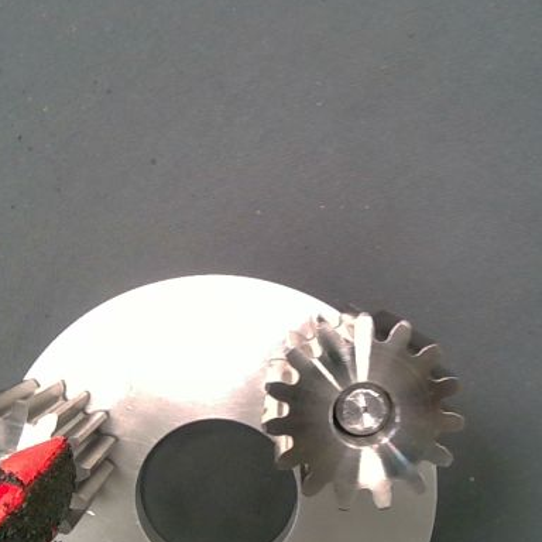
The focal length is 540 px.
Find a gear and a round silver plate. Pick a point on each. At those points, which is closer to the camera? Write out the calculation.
Gear: pixel (356, 414), depth ≈ 13.3 cm
Round silver plate: pixel (171, 354), depth ≈ 16.3 cm
Compare the depths: 13.3 < 16.3
Closer: gear
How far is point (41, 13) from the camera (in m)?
0.159
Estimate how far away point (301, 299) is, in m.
0.164
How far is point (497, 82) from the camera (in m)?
0.167
